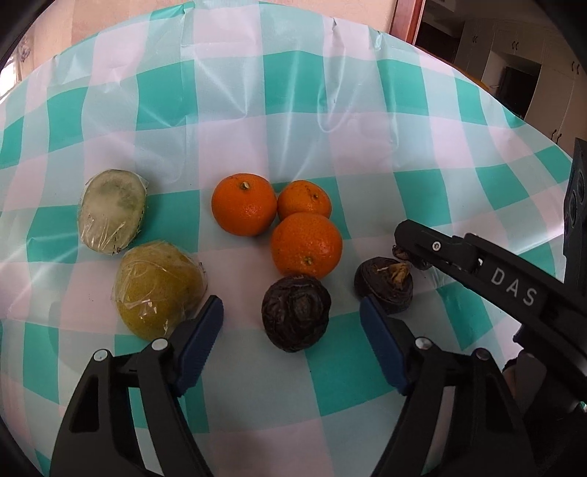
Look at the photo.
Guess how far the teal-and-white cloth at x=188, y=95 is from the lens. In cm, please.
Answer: About 13.9 centimeters.
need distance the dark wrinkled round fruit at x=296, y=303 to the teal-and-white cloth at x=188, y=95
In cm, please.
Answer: Approximately 17.4 centimeters.
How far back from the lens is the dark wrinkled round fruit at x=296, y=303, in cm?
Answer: It's about 10.6 centimeters away.
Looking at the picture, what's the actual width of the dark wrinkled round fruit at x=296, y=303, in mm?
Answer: 36 millimeters
